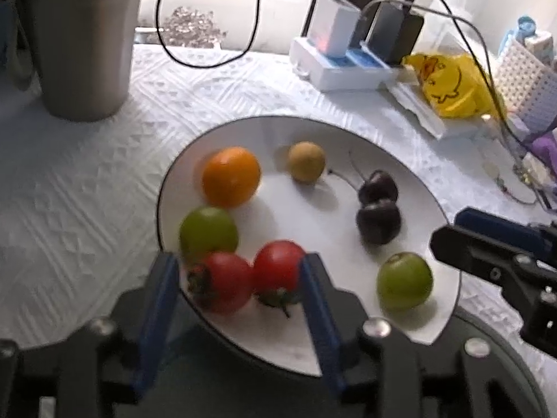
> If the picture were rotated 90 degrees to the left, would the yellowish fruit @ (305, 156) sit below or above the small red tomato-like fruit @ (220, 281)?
above
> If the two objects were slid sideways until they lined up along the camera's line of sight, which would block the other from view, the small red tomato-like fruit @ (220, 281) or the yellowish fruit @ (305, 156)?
the small red tomato-like fruit
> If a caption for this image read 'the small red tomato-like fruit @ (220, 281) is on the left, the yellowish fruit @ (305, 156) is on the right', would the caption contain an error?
no
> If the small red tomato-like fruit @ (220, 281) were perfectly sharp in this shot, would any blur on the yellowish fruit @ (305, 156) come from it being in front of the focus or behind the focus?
behind the focus
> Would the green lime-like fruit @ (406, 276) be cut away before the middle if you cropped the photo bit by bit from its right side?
yes
